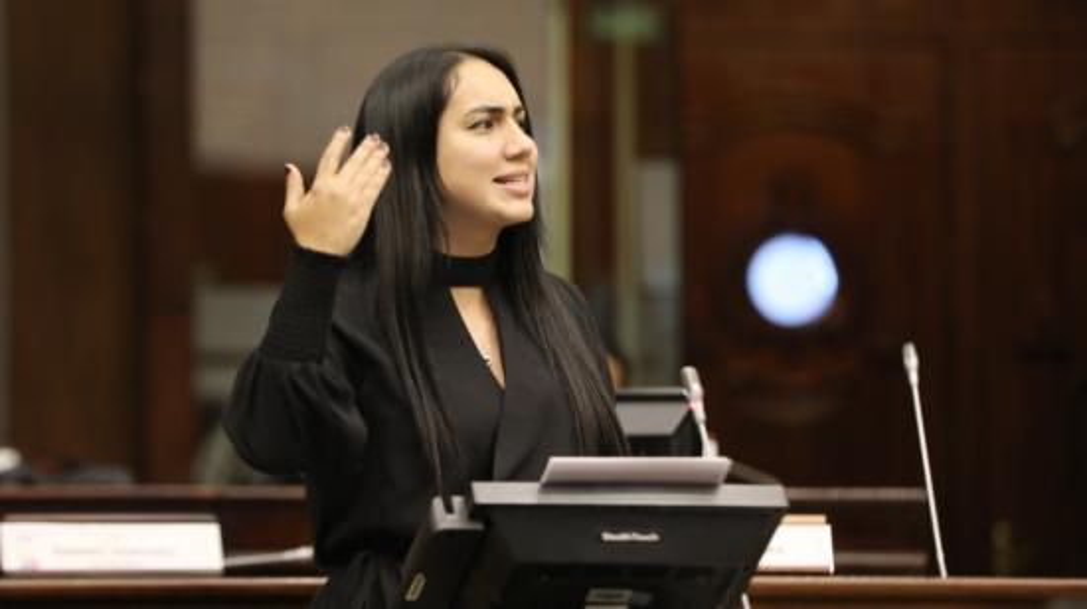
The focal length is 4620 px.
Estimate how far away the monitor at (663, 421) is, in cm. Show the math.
Opposite edges: (618, 419), (693, 419)
Actual size across the line of sight ≈ 13.5 cm
Size in pixels = 693 - 618 = 75 px
Depth = focal length × actual size / size in pixels = 4620 × 13.5 / 75 = 831.6 cm
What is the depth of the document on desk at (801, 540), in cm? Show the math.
Opposite edges: (758, 565), (834, 565)
Actual size across the line of sight ≈ 13.3 cm
Size in pixels = 834 - 758 = 76 px
Depth = focal length × actual size / size in pixels = 4620 × 13.3 / 76 = 808.5 cm
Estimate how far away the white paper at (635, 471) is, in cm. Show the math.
Opposite edges: (544, 471), (729, 471)
Actual size across the line of sight ≈ 24.8 cm
Size in pixels = 729 - 544 = 185 px
Depth = focal length × actual size / size in pixels = 4620 × 24.8 / 185 = 619.3 cm
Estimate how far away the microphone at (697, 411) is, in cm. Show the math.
Opposite edges: (686, 365), (711, 457)
Actual size across the line of sight ≈ 16.2 cm
Size in pixels = √((711 - 686)² + (457 - 365)²) = 95 px
Depth = focal length × actual size / size in pixels = 4620 × 16.2 / 95 = 787.8 cm
